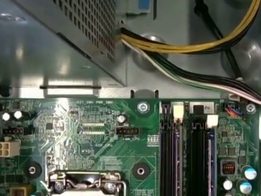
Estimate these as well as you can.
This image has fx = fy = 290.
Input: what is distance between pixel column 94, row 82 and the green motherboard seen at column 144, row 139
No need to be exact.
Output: 5 cm
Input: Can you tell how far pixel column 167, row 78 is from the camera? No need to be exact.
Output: 20 cm
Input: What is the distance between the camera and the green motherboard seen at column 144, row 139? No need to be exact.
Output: 19 cm
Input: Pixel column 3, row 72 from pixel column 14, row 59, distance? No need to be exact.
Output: 4 cm
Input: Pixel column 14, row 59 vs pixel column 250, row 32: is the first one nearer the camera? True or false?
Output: True
